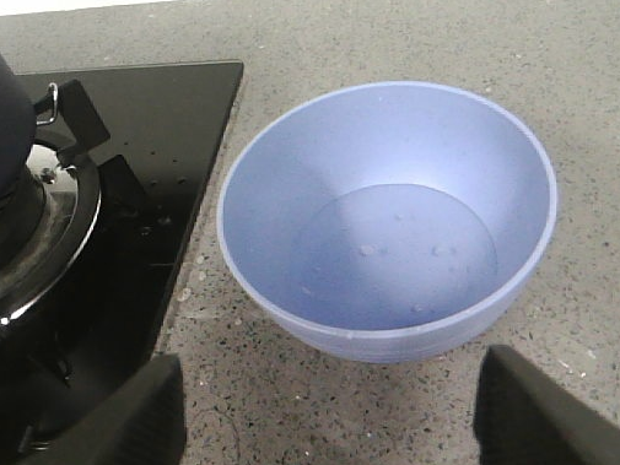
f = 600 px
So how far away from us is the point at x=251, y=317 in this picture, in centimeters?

32.4 cm.

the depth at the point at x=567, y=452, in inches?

3.0 in.

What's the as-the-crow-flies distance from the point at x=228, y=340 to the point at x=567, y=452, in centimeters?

25.4 cm.

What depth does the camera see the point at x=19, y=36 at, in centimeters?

55.8 cm.

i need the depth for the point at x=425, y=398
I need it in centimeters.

27.8 cm.

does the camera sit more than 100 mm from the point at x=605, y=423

No.

